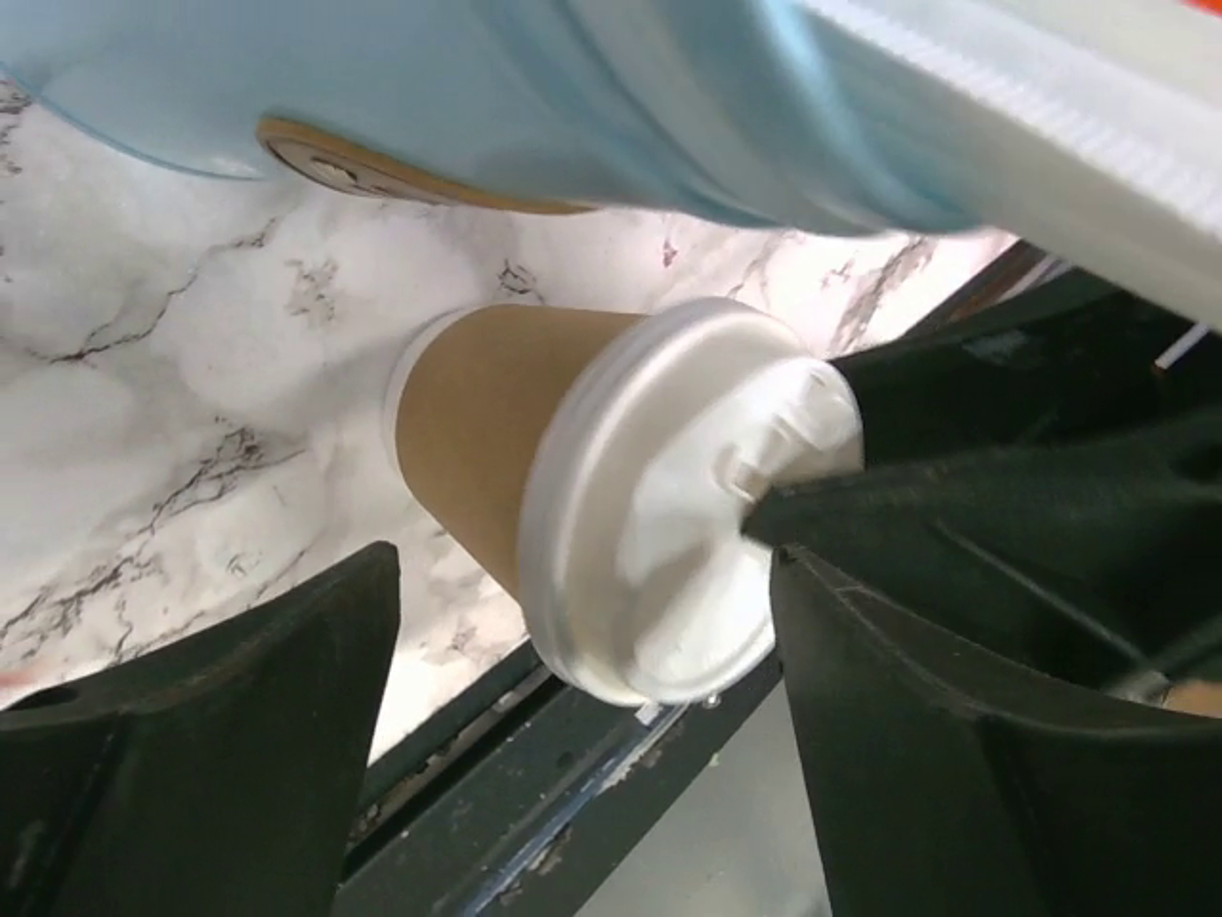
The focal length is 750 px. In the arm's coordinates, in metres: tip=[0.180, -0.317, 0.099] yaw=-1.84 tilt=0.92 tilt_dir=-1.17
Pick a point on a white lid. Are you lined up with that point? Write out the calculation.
White lid: pixel (707, 405)
Where the gripper would land, going straight down: (584, 561)
Error right in the image ≈ 0.018 m
Error up in the image ≈ 0.031 m
Image right, in the arm's axes = (cos(yaw), sin(yaw)) = (cos(-1.84), sin(-1.84)) = (-0.266, -0.964)
Image up, in the arm's axes = (-sin(yaw), cos(yaw)) = (0.964, -0.266)
Move = error right × image right + error up × image up = 0.018 × (-0.266, -0.964) + 0.031 × (0.964, -0.266) = (0.025, -0.026) m
New position = tip + move = (0.180, -0.317) + (0.025, -0.026) = (0.205, -0.343) m
Length of the move = √(0.025² + (-0.026)²) = 0.036 m
Lined up (within 0.02 m)? 0.036 ≥ 0.02, so no
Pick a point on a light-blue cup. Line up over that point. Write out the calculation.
Light-blue cup: pixel (673, 113)
Where the gripper would land, going straight down: (584, 561)
Error right in the image ≈ -0.049 m (measured in the arm's xy plane; from this camera angle, the point appears right of the landing spot)
Error up in the image ≈ 0.075 m
Image right, in the arm's axes = (cos(yaw), sin(yaw)) = (cos(-1.84), sin(-1.84)) = (-0.266, -0.964)
Image up, in the arm's axes = (-sin(yaw), cos(yaw)) = (0.964, -0.266)
Move = error right × image right + error up × image up = -0.049 × (-0.266, -0.964) + 0.075 × (0.964, -0.266) = (0.085, 0.027) m
New position = tip + move = (0.180, -0.317) + (0.085, 0.027) = (0.265, -0.290) m
Length of the move = √(0.085² + 0.027²) = 0.089 m
Lined up already (within 0.02 m)? 0.089 ≥ 0.02, so no
